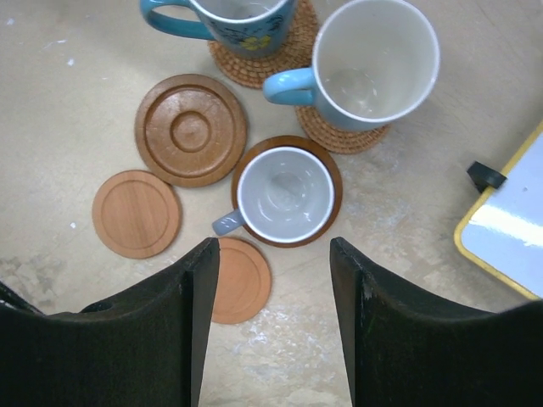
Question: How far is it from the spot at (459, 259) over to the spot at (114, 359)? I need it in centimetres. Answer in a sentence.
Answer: That's roughly 35.4 cm.

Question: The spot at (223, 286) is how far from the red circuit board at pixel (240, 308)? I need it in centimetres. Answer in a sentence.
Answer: I can't find the red circuit board in this picture.

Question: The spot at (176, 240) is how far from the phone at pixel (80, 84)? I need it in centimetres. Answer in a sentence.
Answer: This photo doesn't show any phone.

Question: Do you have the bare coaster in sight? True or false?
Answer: True

